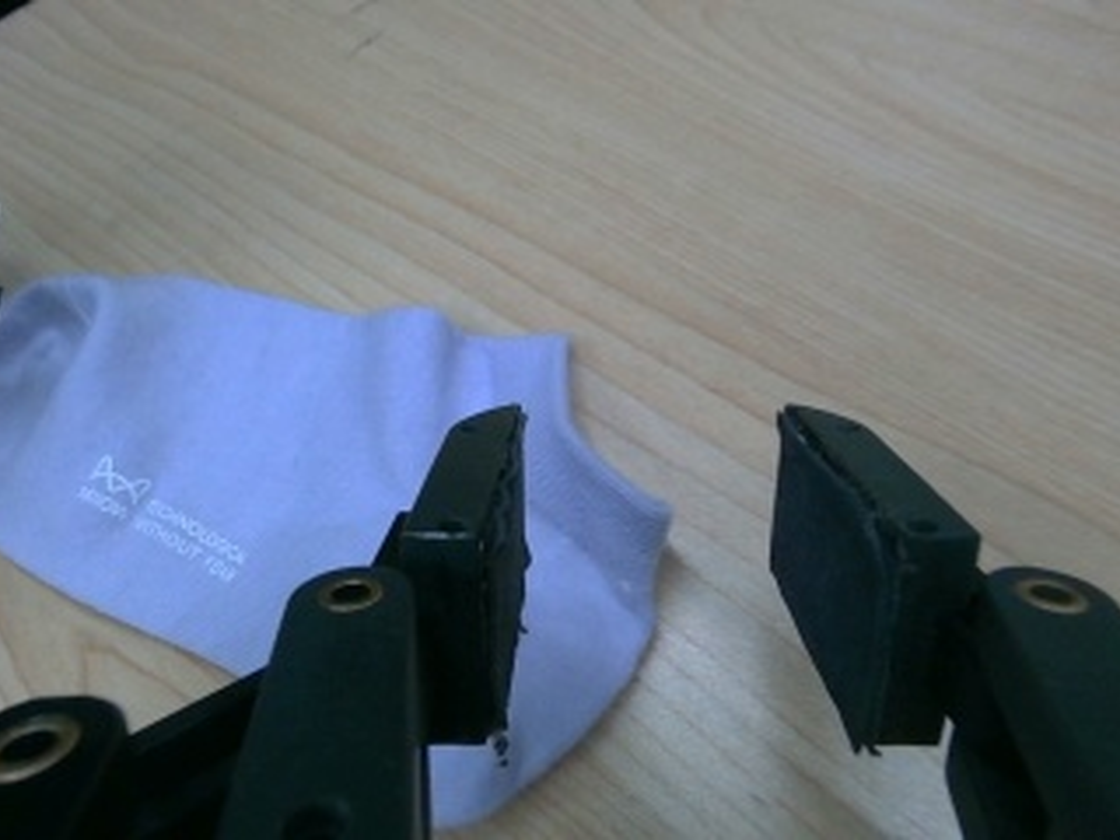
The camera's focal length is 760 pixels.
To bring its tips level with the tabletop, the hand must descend 3.4 centimeters.
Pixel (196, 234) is 0.0 centimeters above the tabletop.
